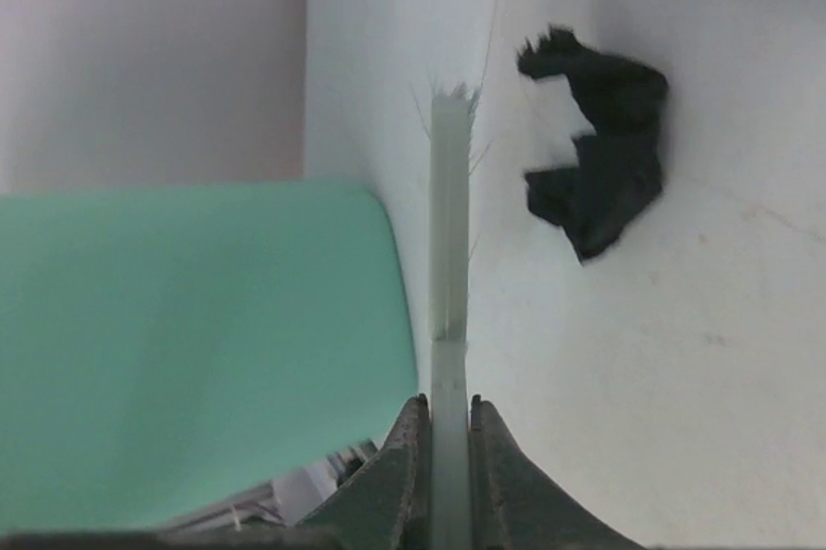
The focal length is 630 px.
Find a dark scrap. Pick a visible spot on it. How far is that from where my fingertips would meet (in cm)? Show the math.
Where the fingertips would meet: pixel (453, 411), depth ≈ 14.9 cm
Dark scrap: pixel (589, 196), depth ≈ 24.4 cm
Ahead = object depth - fingertip depth = 24.4 - 14.9 = 9.5 cm
Right of the fingertips ≈ 5.2 cm
Down from the fingertips ≈ -7.3 cm
Straight-line distance = √(ahead² + right² + down²) = √(9.5² + 5.2² + (-7.3)²) = 13.1 cm
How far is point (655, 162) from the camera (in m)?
0.23
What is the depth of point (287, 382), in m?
0.37
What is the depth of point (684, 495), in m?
0.26
